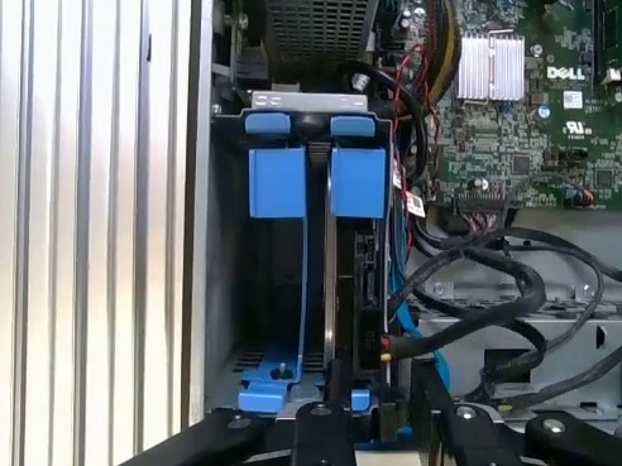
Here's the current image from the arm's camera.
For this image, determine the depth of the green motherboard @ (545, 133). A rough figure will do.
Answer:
Around 33 cm
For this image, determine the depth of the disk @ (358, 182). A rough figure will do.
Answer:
Around 19 cm
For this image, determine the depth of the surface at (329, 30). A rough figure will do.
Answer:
Around 25 cm
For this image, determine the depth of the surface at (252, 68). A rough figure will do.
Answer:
Around 21 cm
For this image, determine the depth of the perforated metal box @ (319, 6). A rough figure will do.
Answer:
Around 23 cm
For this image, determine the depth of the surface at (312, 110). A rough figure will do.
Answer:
Around 19 cm
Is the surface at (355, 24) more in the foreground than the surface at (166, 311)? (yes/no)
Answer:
Yes
